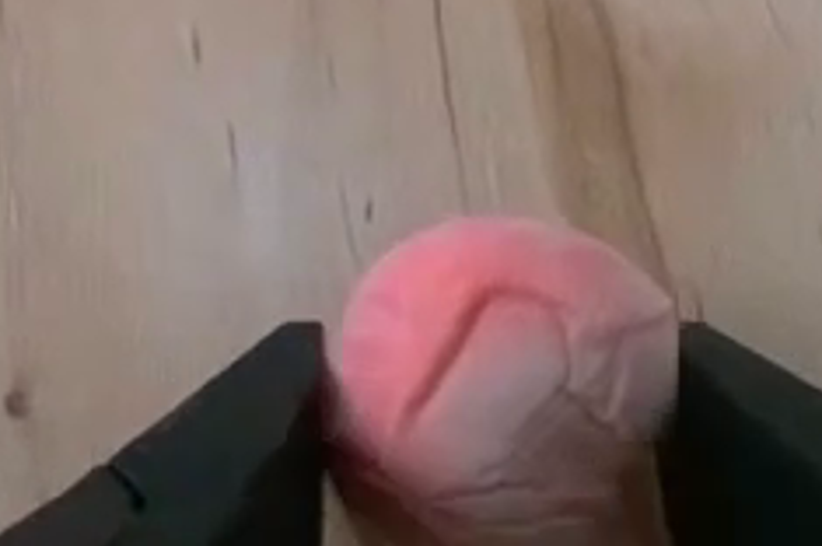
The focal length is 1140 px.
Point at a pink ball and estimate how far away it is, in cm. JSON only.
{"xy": [505, 372], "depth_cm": 9.1}
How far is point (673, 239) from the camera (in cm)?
12.0
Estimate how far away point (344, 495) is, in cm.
9.9
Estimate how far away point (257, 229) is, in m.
0.117
